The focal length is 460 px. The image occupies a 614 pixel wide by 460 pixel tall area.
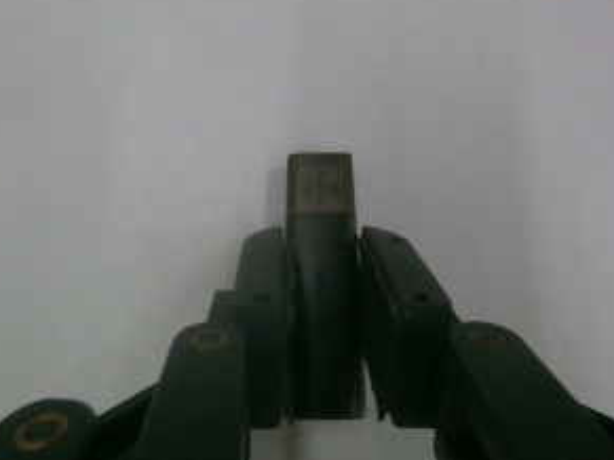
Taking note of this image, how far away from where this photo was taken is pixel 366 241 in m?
0.094

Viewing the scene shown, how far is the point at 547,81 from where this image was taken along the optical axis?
0.138 meters

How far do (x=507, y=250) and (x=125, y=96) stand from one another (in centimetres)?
10.9

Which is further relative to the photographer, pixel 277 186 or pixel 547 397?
pixel 277 186

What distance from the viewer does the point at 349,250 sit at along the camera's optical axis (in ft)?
0.311

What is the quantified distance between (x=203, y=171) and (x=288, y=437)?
68 millimetres

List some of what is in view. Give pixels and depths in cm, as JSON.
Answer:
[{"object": "small dark rectangular stick", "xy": [319, 302], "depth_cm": 9.1}]

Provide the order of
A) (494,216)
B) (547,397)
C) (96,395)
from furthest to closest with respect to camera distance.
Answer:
1. (494,216)
2. (96,395)
3. (547,397)

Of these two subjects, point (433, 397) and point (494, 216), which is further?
point (494, 216)

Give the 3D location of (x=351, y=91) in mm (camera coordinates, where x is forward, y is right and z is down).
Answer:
(129, 12, -38)

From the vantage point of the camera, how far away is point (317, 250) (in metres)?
0.094

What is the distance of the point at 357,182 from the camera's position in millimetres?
123

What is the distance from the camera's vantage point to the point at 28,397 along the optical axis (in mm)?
100

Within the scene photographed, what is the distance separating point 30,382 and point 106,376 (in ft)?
0.056

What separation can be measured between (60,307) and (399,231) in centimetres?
8.6

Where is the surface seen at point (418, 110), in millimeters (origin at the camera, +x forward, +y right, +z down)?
(130, 31, -33)

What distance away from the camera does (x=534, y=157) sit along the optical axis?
13.1 cm

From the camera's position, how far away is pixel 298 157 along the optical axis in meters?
0.110
